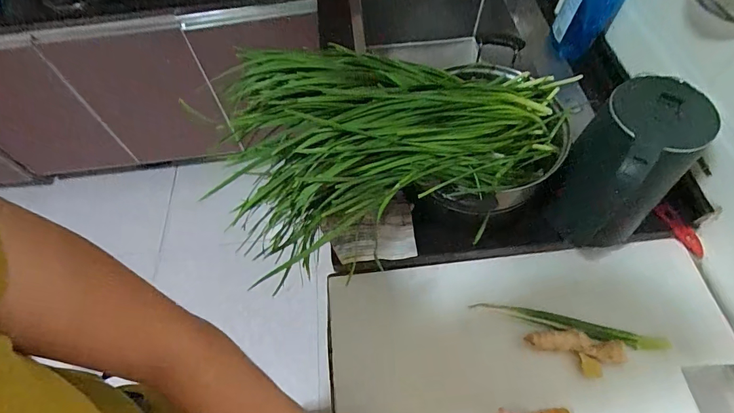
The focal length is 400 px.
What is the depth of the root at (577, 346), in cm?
58.6
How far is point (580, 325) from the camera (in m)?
0.602
